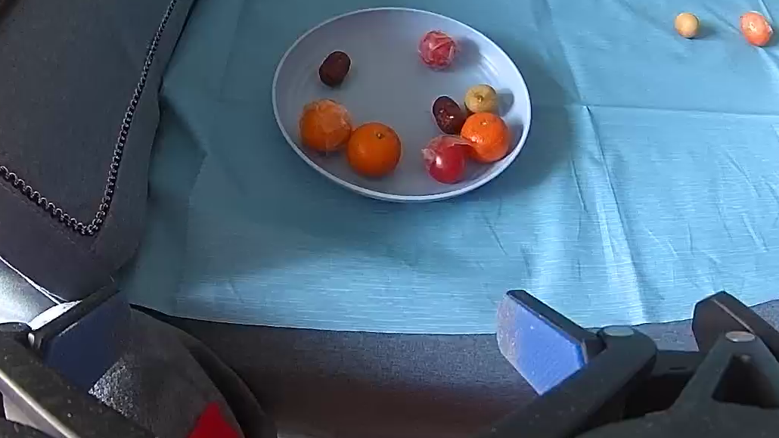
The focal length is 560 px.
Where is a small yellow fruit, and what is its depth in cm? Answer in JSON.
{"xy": [482, 98], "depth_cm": 41.5}
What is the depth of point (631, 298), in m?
0.333
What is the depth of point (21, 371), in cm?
7.7
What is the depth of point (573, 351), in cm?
9.6
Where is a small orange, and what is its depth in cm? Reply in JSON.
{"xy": [373, 149], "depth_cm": 38.4}
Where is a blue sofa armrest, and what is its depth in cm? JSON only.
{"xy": [12, 214], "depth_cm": 26.5}
